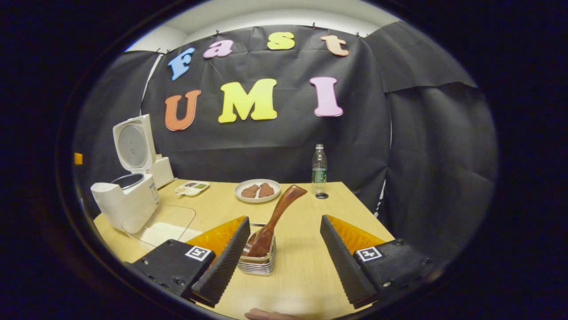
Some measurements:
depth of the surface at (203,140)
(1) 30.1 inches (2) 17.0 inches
(1)

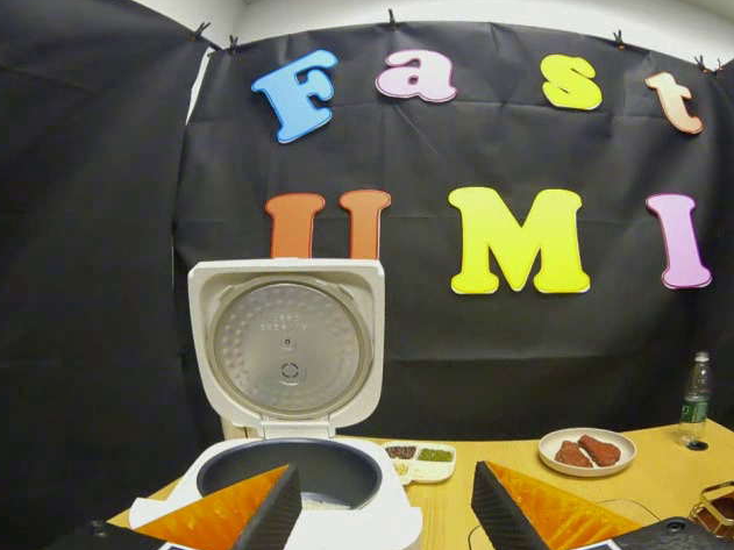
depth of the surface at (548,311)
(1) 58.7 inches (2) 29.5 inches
(2)

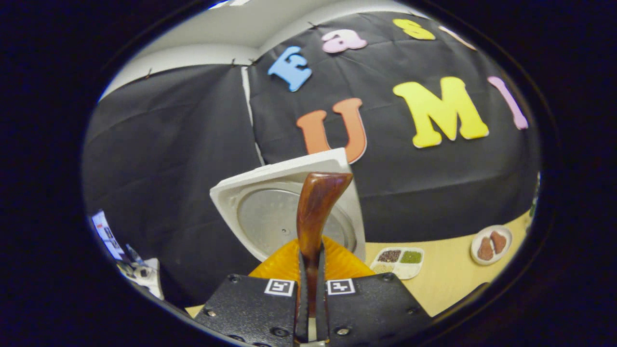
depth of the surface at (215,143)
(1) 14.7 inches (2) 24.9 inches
(2)

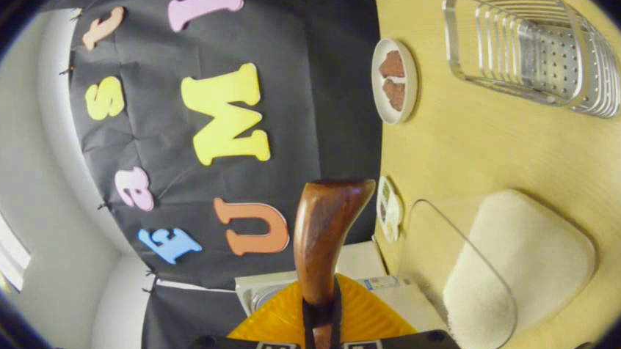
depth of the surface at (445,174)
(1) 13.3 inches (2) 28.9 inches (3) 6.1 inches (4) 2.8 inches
(1)

